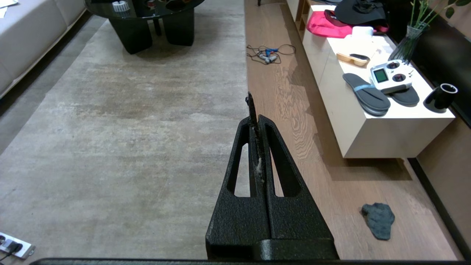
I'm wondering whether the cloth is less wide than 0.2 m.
Yes.

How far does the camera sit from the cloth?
About 1.075 m.

